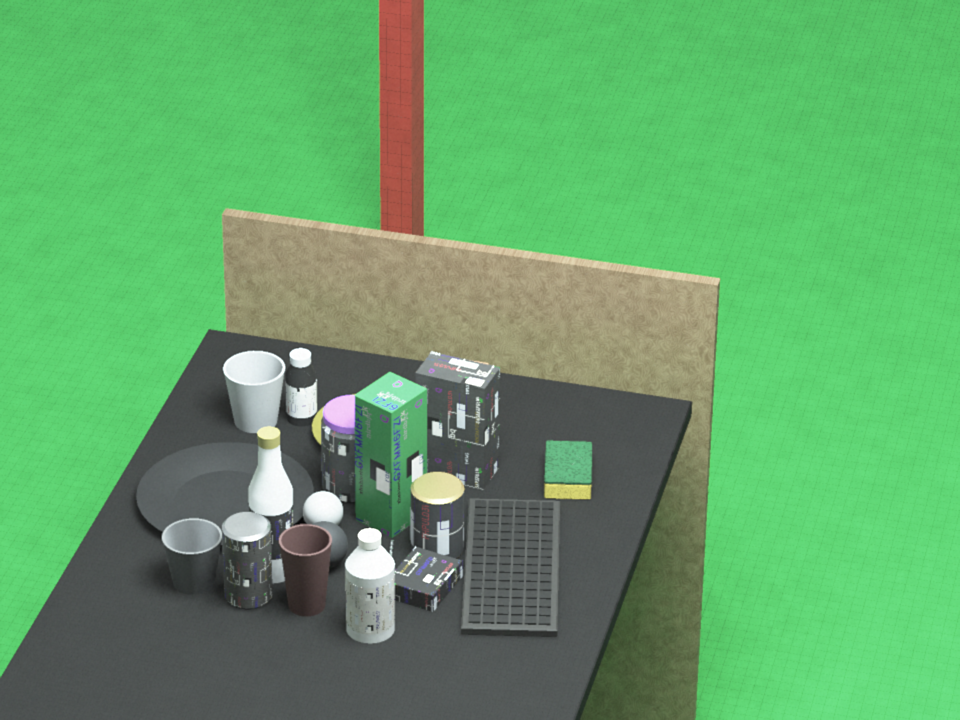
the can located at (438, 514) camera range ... 477 cm.
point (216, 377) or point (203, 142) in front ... Point (216, 377).
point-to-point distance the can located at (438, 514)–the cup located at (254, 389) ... 41 cm.
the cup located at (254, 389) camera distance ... 503 cm.
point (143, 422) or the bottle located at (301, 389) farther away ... Point (143, 422).
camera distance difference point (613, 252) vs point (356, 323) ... 172 cm.
